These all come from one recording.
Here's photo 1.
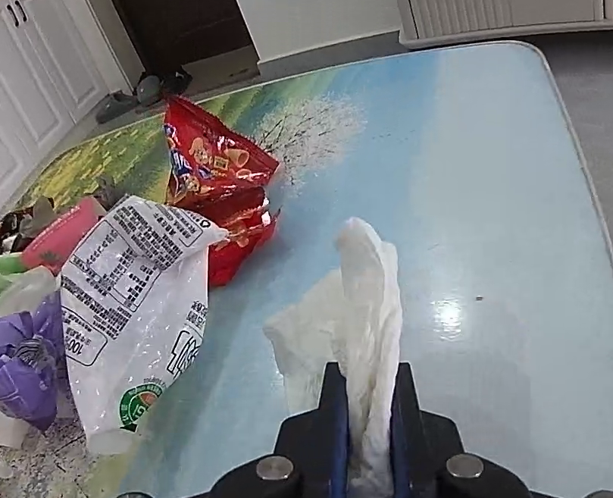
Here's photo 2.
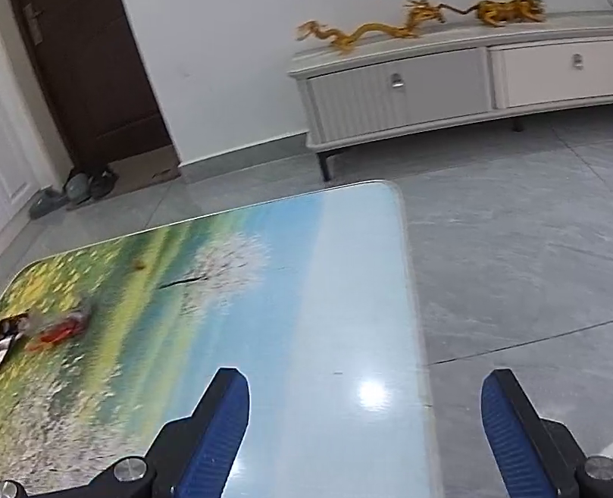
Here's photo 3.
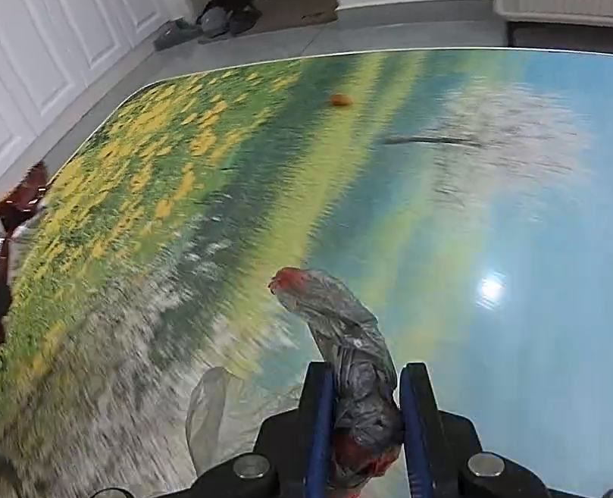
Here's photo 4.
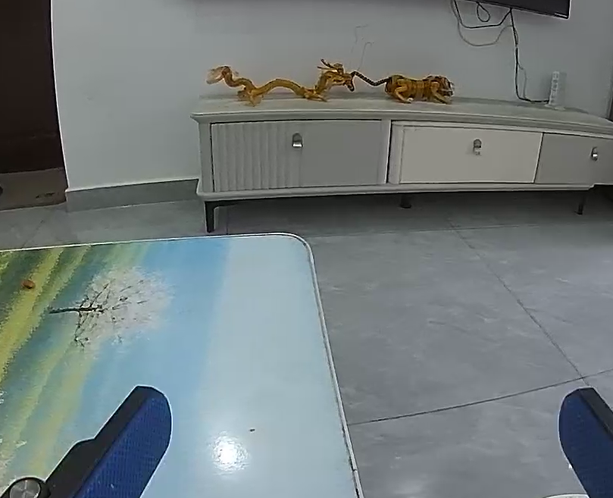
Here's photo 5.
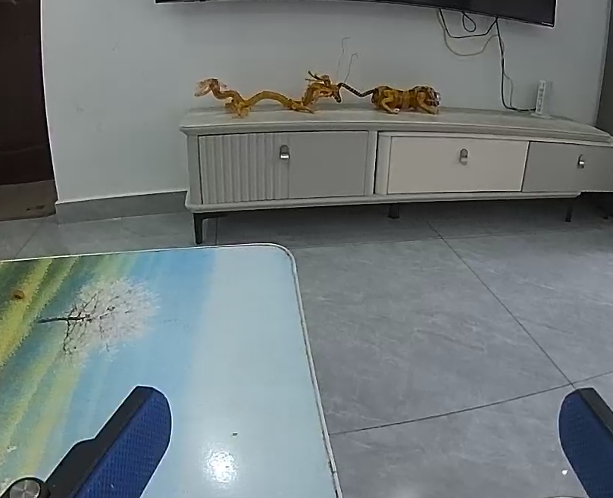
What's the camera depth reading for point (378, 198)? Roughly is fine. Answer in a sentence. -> It's 161 centimetres away.
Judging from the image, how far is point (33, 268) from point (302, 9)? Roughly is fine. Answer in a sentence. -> I'd say 140 centimetres.
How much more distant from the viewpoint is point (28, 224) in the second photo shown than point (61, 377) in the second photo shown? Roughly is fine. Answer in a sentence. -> Point (28, 224) in the second photo shown sits 192 centimetres further back.
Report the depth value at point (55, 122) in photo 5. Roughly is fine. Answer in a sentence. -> It's about 159 centimetres away.
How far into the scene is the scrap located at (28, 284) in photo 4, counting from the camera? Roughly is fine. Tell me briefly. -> Maybe 43 centimetres.
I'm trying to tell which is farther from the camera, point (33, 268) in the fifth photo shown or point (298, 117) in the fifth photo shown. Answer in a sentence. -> That's point (298, 117) in the fifth photo shown.
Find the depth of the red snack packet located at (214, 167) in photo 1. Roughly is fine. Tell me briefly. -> About 25 centimetres from the camera.
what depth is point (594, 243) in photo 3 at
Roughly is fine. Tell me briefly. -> Roughly 18 centimetres from the viewpoint.
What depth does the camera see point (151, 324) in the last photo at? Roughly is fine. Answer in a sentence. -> Point (151, 324) in the last photo sits about 39 centimetres away.
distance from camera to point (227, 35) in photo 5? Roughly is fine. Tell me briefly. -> Depth: 153 centimetres.
